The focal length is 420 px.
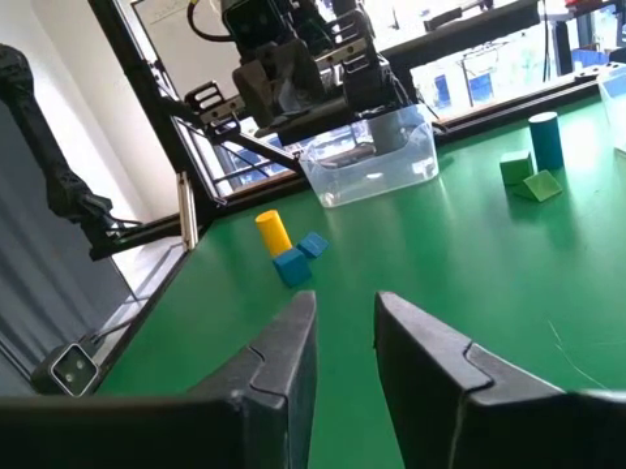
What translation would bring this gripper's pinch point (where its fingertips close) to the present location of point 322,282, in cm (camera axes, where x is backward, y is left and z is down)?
(-36.5, -0.1, 3.4)

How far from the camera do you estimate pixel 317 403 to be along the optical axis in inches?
12.47

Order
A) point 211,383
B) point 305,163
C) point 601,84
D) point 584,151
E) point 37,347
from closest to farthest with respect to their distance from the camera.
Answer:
1. point 211,383
2. point 601,84
3. point 584,151
4. point 305,163
5. point 37,347

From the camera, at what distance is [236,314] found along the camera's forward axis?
475 mm

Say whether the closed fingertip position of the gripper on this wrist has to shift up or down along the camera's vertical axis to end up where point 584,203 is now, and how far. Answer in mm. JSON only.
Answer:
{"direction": "up", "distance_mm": 50}

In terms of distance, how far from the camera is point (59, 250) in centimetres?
247.9

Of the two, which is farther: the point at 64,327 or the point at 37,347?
the point at 64,327

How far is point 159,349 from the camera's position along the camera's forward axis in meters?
0.468

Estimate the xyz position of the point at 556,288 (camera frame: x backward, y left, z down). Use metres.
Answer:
(-0.334, -0.191, 0.043)

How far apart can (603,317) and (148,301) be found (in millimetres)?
525

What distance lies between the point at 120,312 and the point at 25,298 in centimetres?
73.1

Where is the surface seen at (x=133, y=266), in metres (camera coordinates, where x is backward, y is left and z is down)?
(-3.274, 1.382, 0.247)

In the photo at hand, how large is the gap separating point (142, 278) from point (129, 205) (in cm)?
59.5

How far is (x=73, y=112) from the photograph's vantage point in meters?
2.913

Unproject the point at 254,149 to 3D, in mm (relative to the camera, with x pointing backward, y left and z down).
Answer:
(-760, 103, -152)

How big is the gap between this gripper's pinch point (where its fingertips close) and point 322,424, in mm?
220

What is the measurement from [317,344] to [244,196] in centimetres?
51.1

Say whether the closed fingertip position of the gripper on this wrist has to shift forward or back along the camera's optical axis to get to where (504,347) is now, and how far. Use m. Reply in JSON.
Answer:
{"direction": "forward", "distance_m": 0.192}

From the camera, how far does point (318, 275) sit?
489 mm

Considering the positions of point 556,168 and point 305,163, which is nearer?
point 556,168

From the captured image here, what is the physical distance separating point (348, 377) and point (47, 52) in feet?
10.755

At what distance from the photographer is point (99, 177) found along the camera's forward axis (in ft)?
10.090

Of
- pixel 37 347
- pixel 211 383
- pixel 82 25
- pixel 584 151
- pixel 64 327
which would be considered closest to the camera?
pixel 211 383

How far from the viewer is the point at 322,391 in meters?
0.325

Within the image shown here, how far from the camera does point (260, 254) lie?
1.983 ft

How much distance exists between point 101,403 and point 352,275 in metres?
0.432
